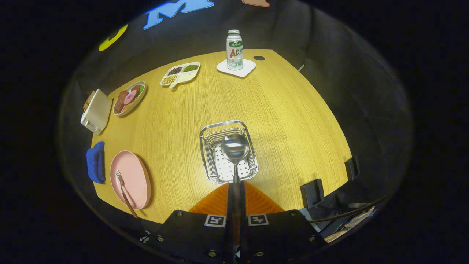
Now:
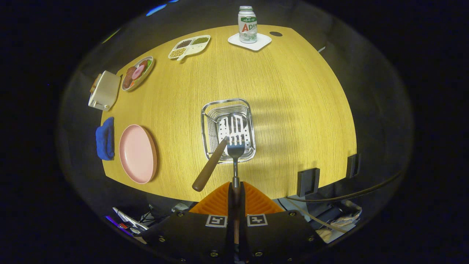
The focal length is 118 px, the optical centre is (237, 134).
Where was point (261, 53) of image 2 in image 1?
[248, 79]
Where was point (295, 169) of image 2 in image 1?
[296, 184]
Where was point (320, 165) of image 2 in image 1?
[320, 176]
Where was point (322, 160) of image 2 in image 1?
[321, 171]
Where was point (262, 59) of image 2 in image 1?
[249, 85]
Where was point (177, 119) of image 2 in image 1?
[171, 146]
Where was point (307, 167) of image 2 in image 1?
[308, 180]
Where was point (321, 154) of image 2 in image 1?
[318, 165]
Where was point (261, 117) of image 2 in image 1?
[255, 140]
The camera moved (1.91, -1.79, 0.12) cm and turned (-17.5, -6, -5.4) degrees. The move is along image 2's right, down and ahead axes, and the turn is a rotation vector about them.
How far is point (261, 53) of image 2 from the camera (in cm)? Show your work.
Match in image 1: (248, 79)
Lens distortion: too large to triangulate
Estimated depth ≈ 28.8 cm
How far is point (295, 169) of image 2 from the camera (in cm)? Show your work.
Match in image 1: (296, 184)
Lens distortion: too large to triangulate
Estimated depth ≈ 25.4 cm
